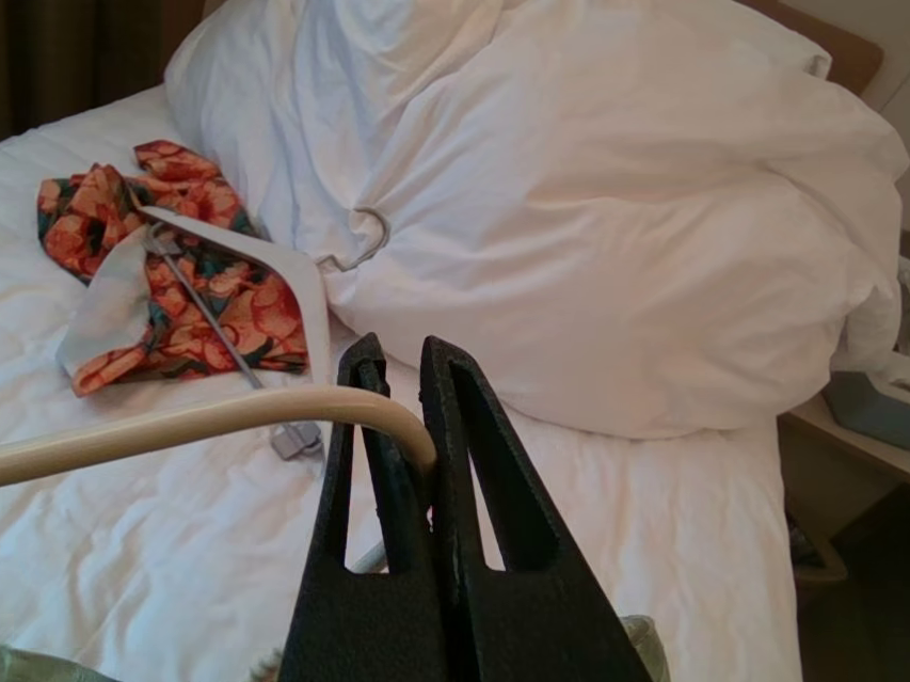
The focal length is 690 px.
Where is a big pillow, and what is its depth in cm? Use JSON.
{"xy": [618, 181], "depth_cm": 77.4}
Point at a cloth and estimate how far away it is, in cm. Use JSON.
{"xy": [86, 203], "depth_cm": 82.8}
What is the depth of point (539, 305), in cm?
78.0
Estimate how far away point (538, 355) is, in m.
0.805
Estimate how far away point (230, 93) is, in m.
0.977
